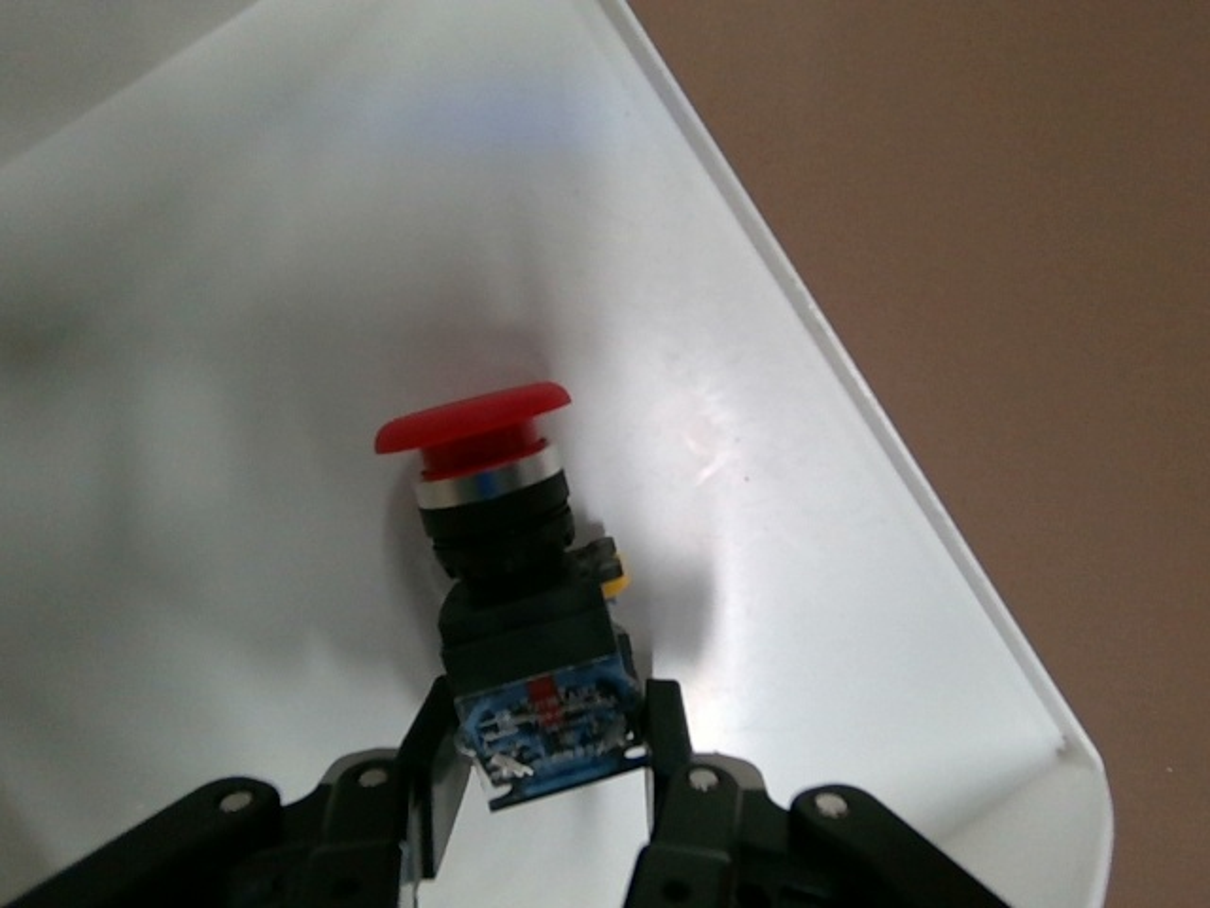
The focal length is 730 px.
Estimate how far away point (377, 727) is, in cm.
16.9
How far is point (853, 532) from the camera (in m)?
0.17
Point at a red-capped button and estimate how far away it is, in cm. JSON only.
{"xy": [477, 434], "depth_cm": 14.0}
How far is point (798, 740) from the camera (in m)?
0.18
